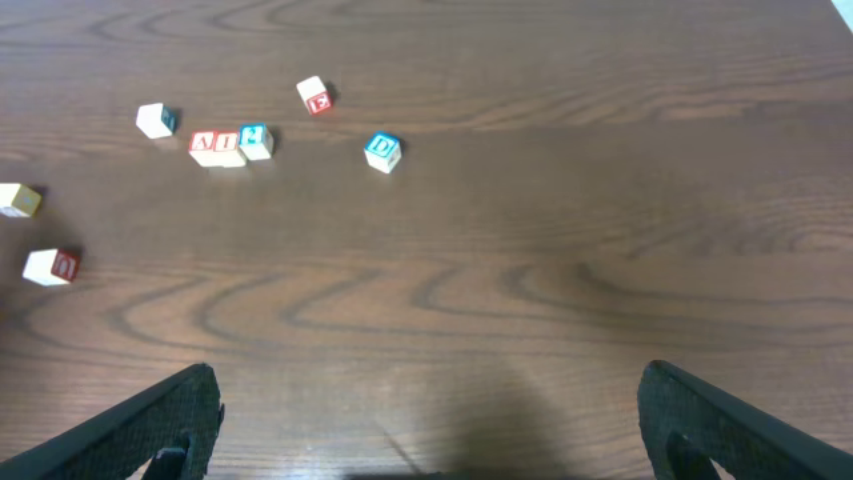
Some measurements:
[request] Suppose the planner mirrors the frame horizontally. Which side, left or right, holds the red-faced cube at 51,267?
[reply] right
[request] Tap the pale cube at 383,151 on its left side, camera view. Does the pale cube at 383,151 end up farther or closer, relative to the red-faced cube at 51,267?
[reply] farther
